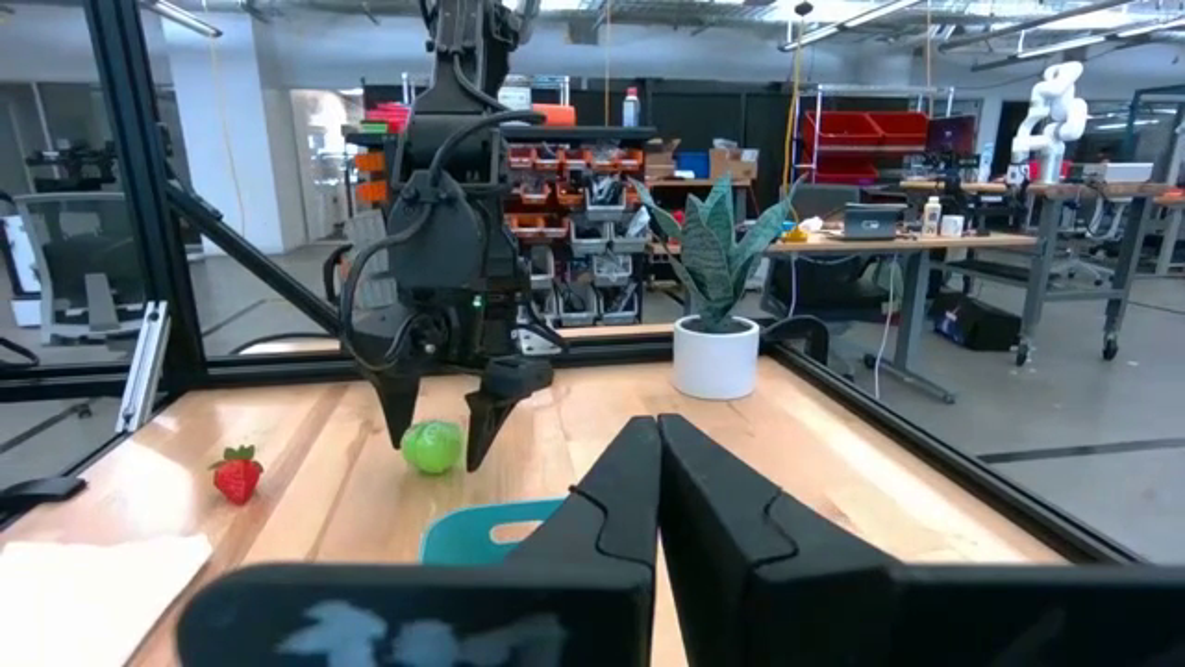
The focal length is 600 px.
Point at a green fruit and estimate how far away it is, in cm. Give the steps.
Location: (430, 443)
Opposite edges: (402, 447), (461, 447)
Apparent span = 461 - 402 = 59 px
Real span ≈ 4.8 cm
Depth = focal length · real span / apparent span = 600 · 4.8 / 59 = 48.8 cm
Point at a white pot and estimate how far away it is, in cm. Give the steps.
Location: (713, 354)
Opposite edges: (674, 357), (756, 357)
Apparent span = 756 - 674 = 82 px
Real span ≈ 9.0 cm
Depth = focal length · real span / apparent span = 600 · 9.0 / 82 = 65.9 cm
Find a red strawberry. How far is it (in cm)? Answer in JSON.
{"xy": [236, 471], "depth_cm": 46.6}
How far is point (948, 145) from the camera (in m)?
3.925
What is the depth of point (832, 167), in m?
4.666
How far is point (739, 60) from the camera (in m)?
4.811
